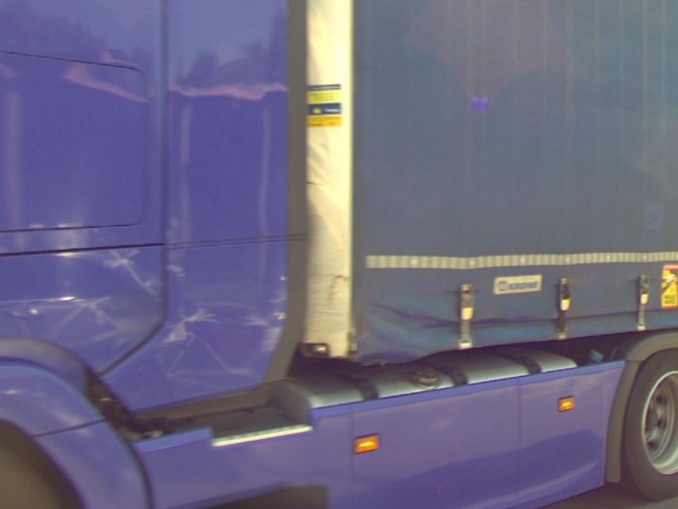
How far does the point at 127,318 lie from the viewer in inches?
109

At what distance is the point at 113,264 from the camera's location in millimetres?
2752

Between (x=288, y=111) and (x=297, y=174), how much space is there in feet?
0.77

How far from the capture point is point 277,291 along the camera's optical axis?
304 cm

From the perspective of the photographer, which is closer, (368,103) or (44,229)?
(44,229)

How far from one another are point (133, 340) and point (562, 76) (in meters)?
2.32

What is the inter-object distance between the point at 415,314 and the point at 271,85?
3.55 feet

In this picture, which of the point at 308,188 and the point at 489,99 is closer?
the point at 308,188

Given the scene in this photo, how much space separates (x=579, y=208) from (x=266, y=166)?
66.6 inches

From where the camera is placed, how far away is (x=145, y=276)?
280cm

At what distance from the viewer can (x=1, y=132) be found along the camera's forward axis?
2561 mm

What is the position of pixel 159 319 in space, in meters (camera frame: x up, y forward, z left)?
(-0.22, 2.83, 0.60)

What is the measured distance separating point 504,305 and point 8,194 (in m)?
2.08

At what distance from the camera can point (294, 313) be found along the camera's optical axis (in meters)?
3.08

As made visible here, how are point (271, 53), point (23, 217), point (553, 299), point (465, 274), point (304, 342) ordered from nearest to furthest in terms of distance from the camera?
point (23, 217) → point (271, 53) → point (465, 274) → point (553, 299) → point (304, 342)

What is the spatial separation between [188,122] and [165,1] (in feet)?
1.34

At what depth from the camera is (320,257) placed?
10.5 feet

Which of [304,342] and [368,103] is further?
[304,342]

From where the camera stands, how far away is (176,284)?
9.33 feet

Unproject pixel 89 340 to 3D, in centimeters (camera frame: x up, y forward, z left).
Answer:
(-27, 270, 79)

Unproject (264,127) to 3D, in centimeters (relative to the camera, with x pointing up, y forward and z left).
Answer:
(46, 303, 27)

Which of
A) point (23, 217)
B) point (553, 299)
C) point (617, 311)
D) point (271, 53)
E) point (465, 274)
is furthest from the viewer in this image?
point (617, 311)

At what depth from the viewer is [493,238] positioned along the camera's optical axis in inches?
140
